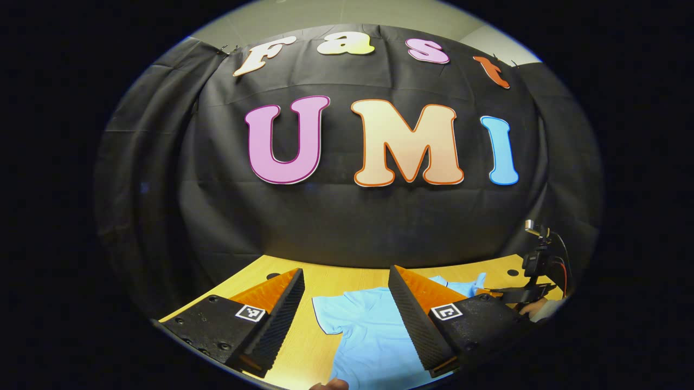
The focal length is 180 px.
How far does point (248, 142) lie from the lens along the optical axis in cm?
51.5

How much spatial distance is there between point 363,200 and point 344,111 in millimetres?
312

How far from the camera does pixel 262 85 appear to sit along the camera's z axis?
19.09 inches

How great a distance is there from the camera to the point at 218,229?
555 millimetres

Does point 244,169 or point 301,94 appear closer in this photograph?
point 301,94

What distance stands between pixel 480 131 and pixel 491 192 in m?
0.231

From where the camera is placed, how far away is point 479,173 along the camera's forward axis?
16.78 inches

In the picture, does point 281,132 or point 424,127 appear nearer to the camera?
point 424,127

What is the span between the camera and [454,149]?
0.432 meters

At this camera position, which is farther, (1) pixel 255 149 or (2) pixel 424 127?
(1) pixel 255 149

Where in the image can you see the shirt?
(374, 330)

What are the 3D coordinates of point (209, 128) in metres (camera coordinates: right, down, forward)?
(-0.590, -0.335, 0.515)

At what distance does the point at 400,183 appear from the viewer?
46.7cm

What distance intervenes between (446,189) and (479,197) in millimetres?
132

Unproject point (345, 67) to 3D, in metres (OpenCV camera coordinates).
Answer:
(-0.004, -0.522, 0.453)

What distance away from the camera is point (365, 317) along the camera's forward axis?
0.965 ft

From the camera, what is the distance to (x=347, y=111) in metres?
0.464

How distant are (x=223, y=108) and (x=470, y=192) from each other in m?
1.006
